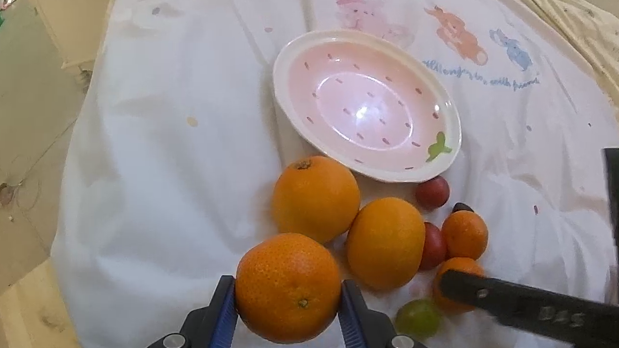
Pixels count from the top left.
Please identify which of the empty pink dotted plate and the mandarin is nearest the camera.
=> The mandarin.
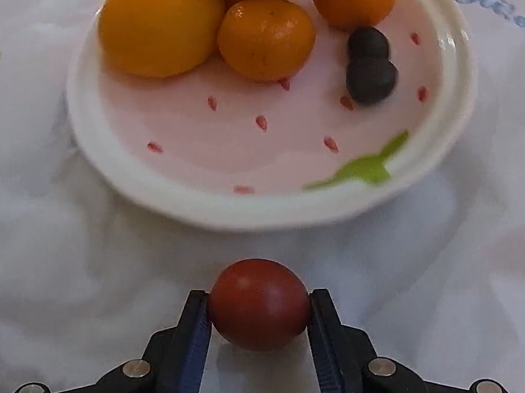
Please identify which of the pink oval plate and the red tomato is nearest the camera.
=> The red tomato.
